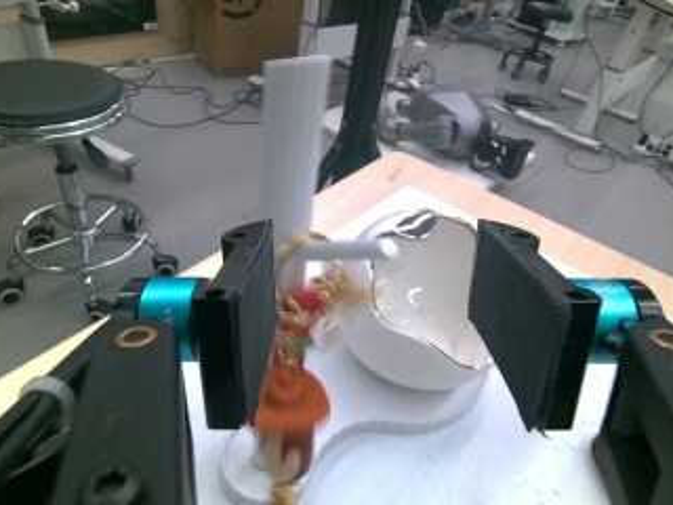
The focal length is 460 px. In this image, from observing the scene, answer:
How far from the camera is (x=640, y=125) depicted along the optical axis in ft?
9.15

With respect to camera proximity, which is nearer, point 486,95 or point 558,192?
point 558,192

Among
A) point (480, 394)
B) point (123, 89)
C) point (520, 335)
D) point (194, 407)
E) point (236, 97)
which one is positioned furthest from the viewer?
point (236, 97)

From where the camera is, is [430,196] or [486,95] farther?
[486,95]

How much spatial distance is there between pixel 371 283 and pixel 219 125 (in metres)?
1.90

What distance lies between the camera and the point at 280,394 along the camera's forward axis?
0.611 ft

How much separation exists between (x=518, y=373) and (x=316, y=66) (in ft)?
0.33

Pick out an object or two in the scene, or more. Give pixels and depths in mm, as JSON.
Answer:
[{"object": "charm", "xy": [295, 388], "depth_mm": 188}, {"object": "tall white post", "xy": [295, 148], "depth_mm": 146}, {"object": "short white peg", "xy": [352, 249], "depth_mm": 159}]

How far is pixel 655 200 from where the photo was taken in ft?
6.88

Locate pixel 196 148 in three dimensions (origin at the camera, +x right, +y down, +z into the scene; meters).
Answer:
(-0.562, -0.418, 1.830)

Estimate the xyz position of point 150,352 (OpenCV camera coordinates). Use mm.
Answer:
(-27, 14, 65)

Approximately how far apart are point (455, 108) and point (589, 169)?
2.826 ft

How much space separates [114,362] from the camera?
0.205ft

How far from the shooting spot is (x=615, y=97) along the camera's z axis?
246.0 centimetres

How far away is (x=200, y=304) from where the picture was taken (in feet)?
0.25

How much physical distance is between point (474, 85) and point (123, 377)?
10.450 ft

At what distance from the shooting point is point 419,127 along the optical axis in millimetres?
1923

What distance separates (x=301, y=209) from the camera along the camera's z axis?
161 mm
